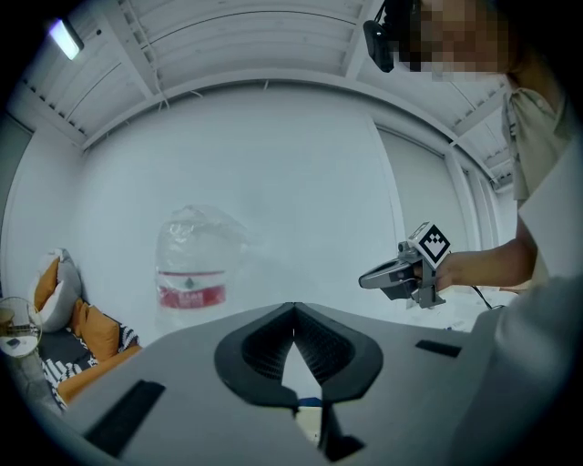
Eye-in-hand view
| camera depth of the point at <397, 143> (centimetres) | 111 |
| the point at <322, 129> distance to camera (centimetres) | 87 |
| d_depth(the point at <327, 222>, the point at <409, 278>) (centimetres) | 54 |
| distance between the point at <326, 146> and the point at <327, 222> (centimetres) | 54 |
| the point at <326, 146> range from camera (centimetres) | 84 |
| depth of the point at <224, 158> (centimetres) | 76 |
| lens-to-point at <365, 240> distance (centimetres) | 77 |
